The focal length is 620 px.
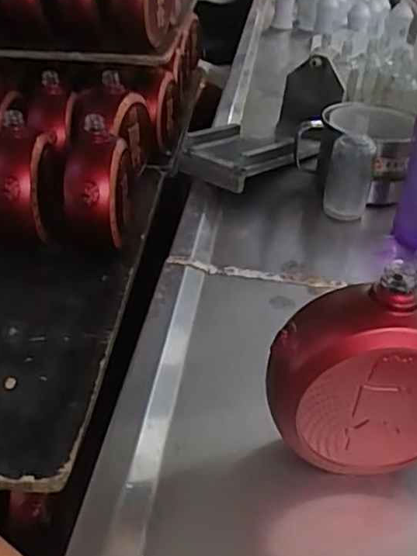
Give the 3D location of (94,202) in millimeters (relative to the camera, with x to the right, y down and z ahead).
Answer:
(-125, -83, 683)

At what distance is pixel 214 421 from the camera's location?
2.180 feet

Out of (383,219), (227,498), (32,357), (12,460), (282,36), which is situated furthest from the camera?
(282,36)

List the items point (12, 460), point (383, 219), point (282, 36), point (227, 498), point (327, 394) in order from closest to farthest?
point (327, 394) → point (227, 498) → point (12, 460) → point (383, 219) → point (282, 36)

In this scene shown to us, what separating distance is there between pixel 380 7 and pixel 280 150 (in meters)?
0.94

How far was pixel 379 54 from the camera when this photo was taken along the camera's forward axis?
1.08 m

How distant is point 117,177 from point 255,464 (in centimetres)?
39.1

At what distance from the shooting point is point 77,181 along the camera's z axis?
0.68 metres

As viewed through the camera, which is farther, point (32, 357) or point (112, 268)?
point (112, 268)

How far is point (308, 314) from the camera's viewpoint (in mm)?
418

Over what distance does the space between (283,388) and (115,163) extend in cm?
39.9

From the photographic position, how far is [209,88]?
6.513 feet

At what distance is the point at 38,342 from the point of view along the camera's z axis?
0.62 m

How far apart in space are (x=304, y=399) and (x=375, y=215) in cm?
46.3

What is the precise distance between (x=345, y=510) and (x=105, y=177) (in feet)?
1.46

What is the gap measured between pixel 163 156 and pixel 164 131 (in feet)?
0.14

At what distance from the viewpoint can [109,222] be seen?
0.70 meters

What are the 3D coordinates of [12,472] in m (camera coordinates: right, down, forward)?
(-0.154, 0.153, 0.490)

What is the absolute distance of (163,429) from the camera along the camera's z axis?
0.52 m

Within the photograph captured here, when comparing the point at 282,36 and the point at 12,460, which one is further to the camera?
the point at 282,36

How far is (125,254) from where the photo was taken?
733mm

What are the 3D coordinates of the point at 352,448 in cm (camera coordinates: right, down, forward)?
(9.8, 11.6, 42.0)
